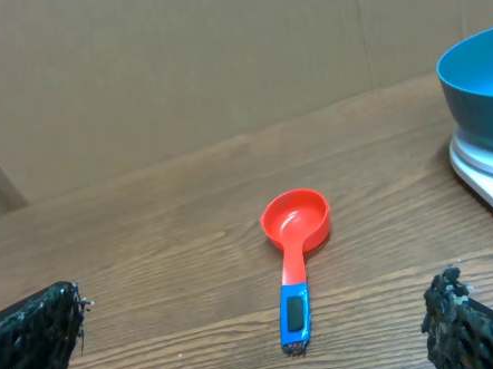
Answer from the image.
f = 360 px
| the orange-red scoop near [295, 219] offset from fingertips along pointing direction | 22.9 cm. |
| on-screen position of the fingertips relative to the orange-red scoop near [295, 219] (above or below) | Below. |
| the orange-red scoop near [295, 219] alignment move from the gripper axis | 3.6 cm right, 12.3 cm down. |
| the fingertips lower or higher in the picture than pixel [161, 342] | Higher. |
